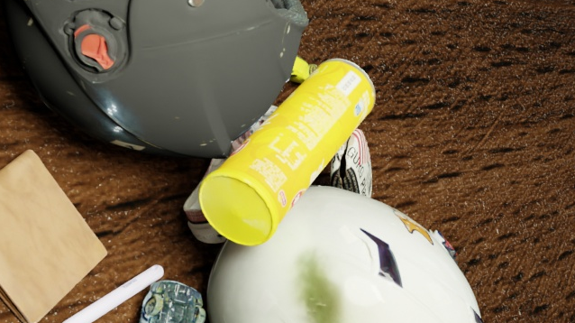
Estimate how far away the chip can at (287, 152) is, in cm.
73.4
